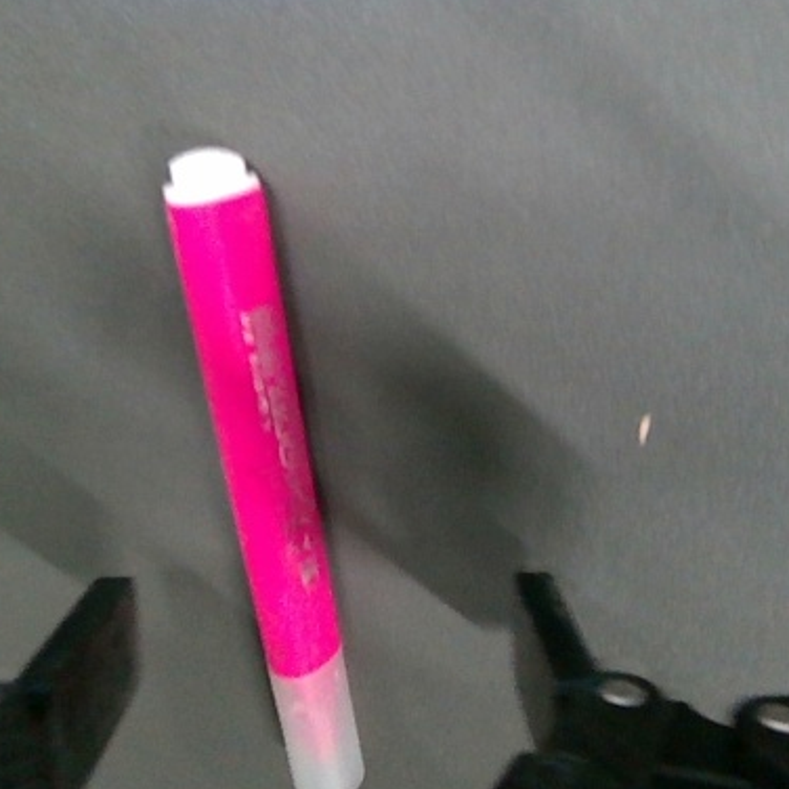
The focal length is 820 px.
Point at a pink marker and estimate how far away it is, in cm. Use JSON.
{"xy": [215, 198], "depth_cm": 12.2}
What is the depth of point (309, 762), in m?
0.162
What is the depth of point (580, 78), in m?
0.121
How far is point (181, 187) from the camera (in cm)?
12.5
